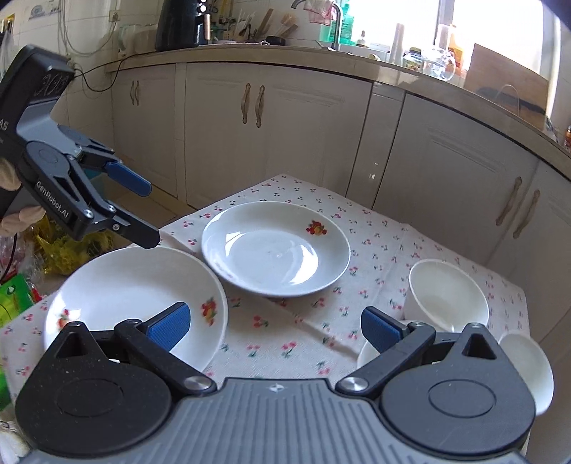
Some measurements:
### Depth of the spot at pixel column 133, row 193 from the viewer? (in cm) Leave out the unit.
147.9

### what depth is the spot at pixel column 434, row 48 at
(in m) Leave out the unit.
0.447

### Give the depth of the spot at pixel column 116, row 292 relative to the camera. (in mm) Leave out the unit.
248

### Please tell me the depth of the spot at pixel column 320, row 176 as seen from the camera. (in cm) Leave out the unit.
76.8

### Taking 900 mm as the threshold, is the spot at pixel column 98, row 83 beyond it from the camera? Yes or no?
Yes

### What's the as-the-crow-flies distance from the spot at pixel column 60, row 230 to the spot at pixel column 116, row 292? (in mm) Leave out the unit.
1066

